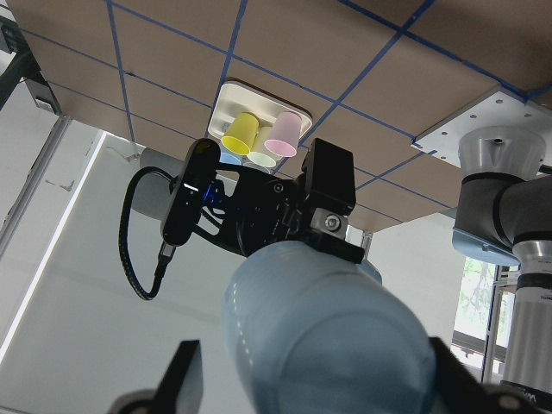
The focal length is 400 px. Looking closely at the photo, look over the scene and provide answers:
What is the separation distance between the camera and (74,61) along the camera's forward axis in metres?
0.98

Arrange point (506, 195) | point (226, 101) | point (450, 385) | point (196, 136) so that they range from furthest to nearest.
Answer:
point (196, 136) > point (226, 101) > point (506, 195) > point (450, 385)

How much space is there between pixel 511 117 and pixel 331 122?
1.176 ft

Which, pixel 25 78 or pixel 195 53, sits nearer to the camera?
pixel 195 53

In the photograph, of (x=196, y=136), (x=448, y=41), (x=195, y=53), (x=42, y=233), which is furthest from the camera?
(x=42, y=233)

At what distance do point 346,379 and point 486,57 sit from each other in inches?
24.82

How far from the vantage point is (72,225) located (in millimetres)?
2259

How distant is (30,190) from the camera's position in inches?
49.08

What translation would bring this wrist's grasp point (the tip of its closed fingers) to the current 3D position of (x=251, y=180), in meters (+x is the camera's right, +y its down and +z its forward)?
(-0.034, -0.078, 0.148)

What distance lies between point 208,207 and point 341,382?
216 millimetres

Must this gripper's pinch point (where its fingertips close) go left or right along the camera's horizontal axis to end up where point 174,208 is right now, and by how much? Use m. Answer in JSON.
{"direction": "left", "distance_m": 0.094}

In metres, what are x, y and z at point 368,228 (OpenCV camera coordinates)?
(0.344, 0.093, 1.566)

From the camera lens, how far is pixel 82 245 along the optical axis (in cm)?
225.4

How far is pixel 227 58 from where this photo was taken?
31.31 inches

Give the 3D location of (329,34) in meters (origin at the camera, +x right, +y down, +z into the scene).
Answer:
(0.080, -0.279, 0.657)

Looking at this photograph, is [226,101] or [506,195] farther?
[226,101]

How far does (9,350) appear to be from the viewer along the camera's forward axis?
208.7cm

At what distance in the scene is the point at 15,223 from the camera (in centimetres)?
122.2

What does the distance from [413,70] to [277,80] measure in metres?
0.27

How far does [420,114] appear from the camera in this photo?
786 mm

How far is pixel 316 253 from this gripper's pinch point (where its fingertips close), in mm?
43

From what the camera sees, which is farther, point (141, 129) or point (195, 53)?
point (141, 129)

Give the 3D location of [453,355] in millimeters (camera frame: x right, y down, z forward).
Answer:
(52, 46, 121)

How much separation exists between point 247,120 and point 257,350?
2.861 feet

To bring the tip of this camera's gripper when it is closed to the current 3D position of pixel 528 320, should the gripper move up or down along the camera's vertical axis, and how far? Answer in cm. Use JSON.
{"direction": "down", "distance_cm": 9.9}

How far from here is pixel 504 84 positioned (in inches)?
25.50

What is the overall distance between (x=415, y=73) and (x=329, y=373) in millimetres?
663
